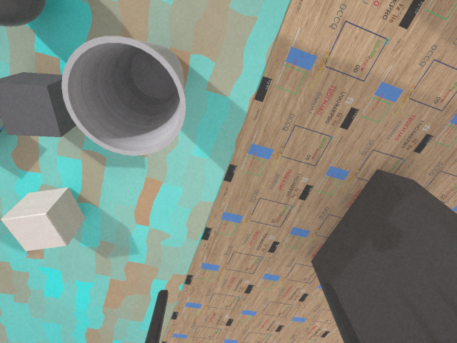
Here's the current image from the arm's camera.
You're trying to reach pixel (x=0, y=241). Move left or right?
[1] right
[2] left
[2] left
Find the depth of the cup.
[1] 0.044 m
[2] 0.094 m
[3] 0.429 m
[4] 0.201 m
[4] 0.201 m
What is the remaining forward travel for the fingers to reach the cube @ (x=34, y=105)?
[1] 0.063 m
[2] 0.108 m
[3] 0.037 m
[2] 0.108 m
